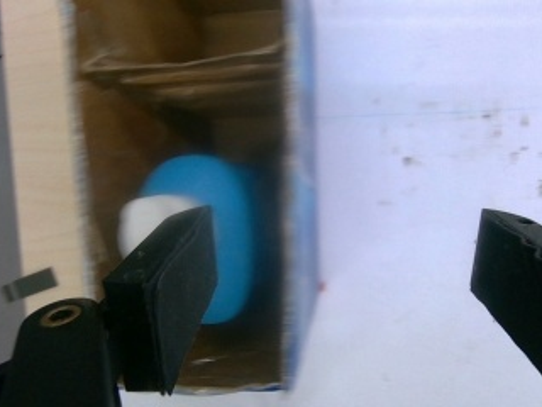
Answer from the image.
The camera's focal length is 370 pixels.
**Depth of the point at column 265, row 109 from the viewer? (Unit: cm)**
28.8

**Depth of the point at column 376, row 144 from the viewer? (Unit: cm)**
31.3

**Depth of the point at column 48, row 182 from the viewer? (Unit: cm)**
39.0

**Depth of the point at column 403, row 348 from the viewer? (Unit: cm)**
32.1

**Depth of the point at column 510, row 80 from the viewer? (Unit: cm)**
29.0

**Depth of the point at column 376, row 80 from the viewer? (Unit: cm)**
30.9

